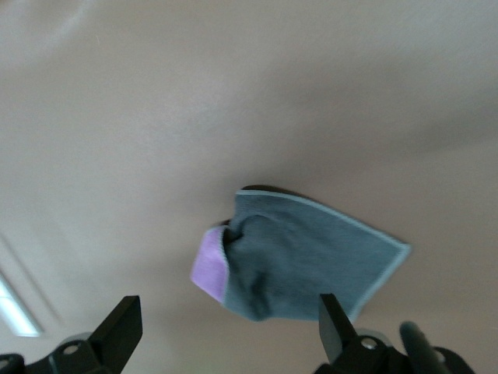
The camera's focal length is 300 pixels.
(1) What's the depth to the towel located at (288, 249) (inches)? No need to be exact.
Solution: The camera is 13 in from the towel located at (288, 249).
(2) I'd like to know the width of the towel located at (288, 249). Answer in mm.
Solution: I'd estimate 195 mm.
